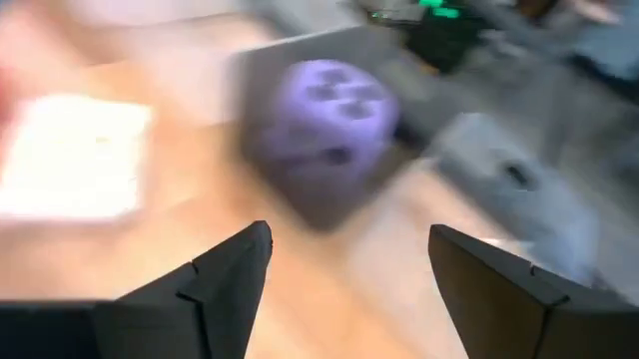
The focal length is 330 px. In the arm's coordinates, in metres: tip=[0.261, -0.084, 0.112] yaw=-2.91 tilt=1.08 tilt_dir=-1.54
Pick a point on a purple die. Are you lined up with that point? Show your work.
Purple die: pixel (324, 130)
Where the gripper would land if lowered straight down: (262, 333)
Error right in the picture: about 0.012 m
Error up in the picture: about 0.112 m
Picture right, in the arm's axes = (cos(yaw), sin(yaw)) = (cos(-2.91), sin(-2.91)) = (-0.973, -0.230)
Picture up, in the arm's axes = (-sin(yaw), cos(yaw)) = (0.230, -0.973)
Move = error right * picture right + error up * picture up = 0.012 * (-0.973, -0.230) + 0.112 * (0.230, -0.973) = (0.014, -0.112) m
Goal = tip + move = (0.261, -0.084) + (0.014, -0.112) = (0.275, -0.196) m
Distance to move = sqrt(0.014^2 + (-0.112)^2) = 0.113 m
Lined up (within 0.02 m)? 0.113 >= 0.02, so no
